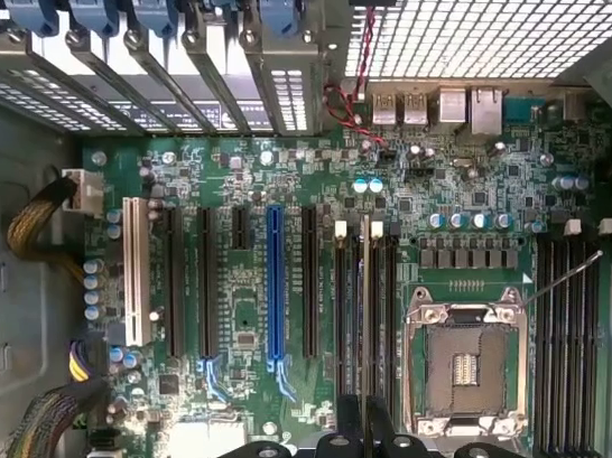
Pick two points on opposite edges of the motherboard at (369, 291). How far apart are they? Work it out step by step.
True size ≈ 31.7 cm
Edges: (85, 312), (607, 275)
Apparent size = √((607 - 85)² + (312 - 275)²) = 523 px
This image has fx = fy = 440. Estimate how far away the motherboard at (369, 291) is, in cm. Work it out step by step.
Distance from the camera = focal length × true size / apparent size = 440 × 31.7 / 523 = 26.7 cm
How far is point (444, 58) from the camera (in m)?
0.202
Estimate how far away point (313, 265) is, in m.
0.265
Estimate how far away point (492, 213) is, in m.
0.269
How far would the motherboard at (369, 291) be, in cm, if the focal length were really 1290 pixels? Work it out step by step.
Distance from the camera = focal length × true size / apparent size = 1290 × 31.7 / 523 = 78.2 cm
